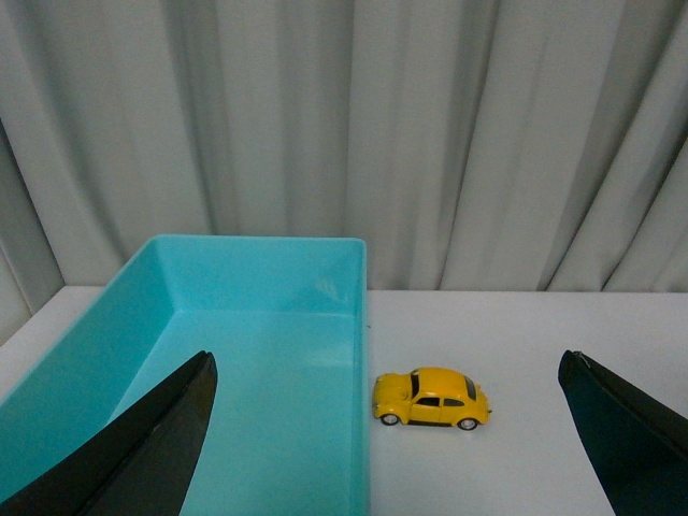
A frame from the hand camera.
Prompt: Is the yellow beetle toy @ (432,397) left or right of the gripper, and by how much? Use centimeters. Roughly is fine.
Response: The horizontal offset in the image from the tool tip to the yellow beetle toy @ (432,397) is 7 cm right.

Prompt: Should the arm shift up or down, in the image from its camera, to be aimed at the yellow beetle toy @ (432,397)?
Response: To aim directly at the yellow beetle toy @ (432,397), the end effector must shift, in its own camera frame, down.

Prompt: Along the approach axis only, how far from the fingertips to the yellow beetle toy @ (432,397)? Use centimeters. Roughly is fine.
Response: Counting only the direction the gripper points, the yellow beetle toy @ (432,397) is ahead of the jaw tips by 19 cm.

